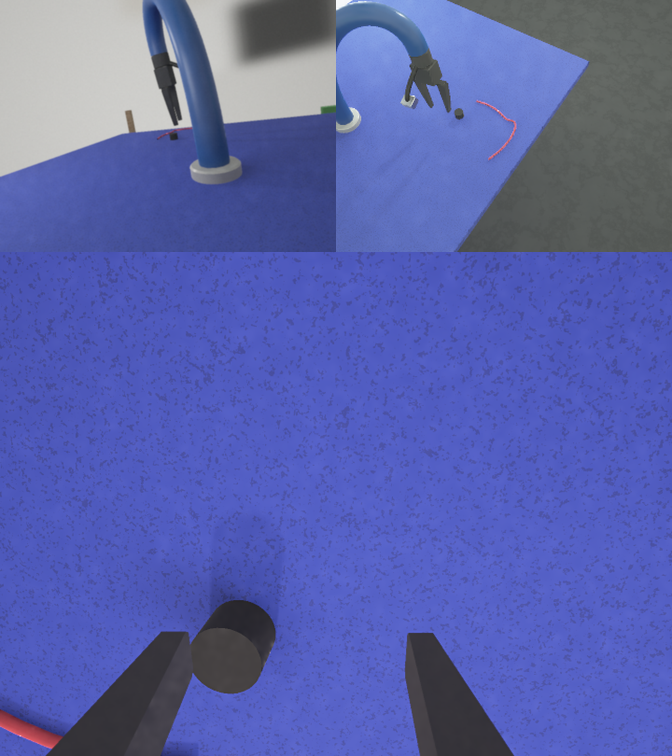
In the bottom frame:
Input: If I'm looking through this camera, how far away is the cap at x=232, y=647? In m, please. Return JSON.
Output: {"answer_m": 0.179}
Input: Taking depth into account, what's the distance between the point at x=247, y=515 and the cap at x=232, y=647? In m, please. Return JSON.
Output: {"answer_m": 0.051}
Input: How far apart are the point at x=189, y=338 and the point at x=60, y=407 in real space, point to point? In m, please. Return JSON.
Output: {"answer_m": 0.061}
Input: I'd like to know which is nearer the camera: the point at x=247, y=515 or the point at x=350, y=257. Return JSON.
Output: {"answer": "point at x=350, y=257"}
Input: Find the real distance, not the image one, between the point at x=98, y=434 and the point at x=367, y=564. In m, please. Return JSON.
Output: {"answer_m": 0.119}
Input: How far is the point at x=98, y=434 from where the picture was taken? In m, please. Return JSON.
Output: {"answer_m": 0.185}
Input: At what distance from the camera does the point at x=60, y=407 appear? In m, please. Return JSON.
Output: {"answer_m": 0.184}
